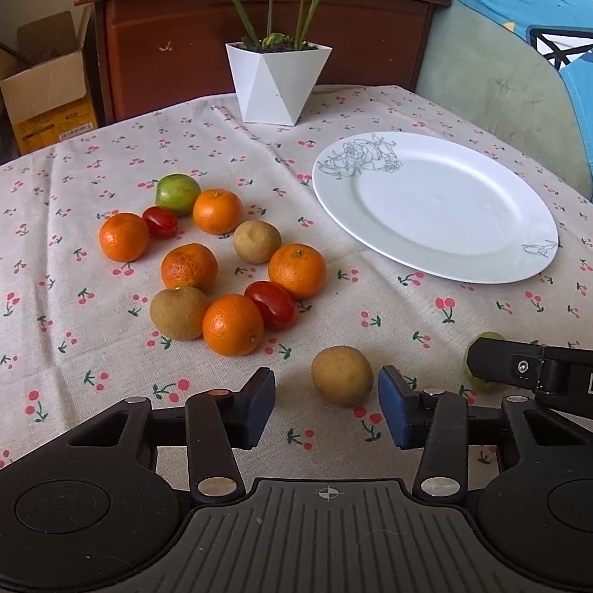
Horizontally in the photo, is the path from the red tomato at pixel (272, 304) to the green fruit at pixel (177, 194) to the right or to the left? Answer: left
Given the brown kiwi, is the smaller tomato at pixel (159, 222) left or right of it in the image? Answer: left
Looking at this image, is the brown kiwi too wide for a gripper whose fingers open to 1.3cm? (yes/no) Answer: yes
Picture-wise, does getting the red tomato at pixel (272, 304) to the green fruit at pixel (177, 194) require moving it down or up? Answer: up
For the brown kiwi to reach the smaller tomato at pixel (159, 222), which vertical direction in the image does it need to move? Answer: up
